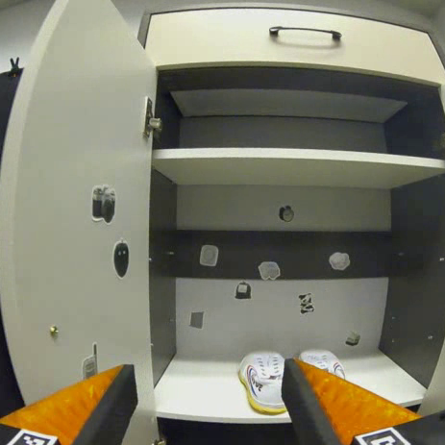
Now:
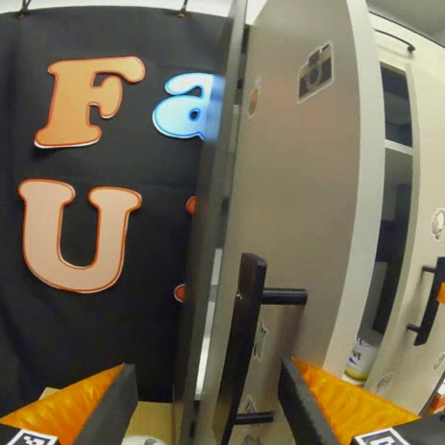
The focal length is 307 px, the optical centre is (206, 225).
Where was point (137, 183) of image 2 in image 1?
hidden
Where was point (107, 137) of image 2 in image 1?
hidden
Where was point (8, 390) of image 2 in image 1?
hidden
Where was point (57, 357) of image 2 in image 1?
hidden
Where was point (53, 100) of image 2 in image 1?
hidden
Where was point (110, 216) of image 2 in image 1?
hidden
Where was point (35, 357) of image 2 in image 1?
hidden
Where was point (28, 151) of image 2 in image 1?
hidden
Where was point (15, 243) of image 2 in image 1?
hidden
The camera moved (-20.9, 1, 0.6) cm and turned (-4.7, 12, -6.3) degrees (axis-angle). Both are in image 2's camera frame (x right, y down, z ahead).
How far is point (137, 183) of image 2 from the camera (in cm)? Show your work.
Match in image 1: hidden, so can't triangulate
Depth ≈ 69.9 cm
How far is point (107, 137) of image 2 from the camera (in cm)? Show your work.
Match in image 1: hidden, so can't triangulate
Depth ≈ 66.9 cm
